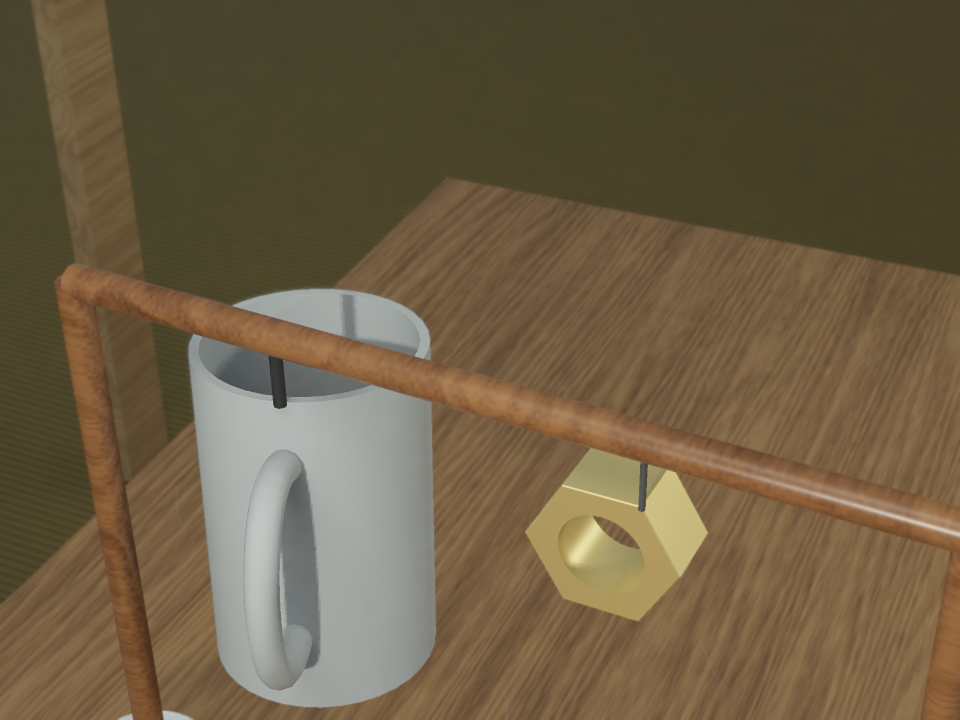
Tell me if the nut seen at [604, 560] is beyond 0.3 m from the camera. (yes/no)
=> Yes
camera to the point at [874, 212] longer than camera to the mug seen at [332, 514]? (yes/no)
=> Yes
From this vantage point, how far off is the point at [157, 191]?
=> 2.85 m
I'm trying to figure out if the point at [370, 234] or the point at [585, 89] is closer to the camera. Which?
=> The point at [370, 234]
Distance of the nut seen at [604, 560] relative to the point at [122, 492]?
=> 0.16 m
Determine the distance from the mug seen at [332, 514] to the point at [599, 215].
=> 0.98 m
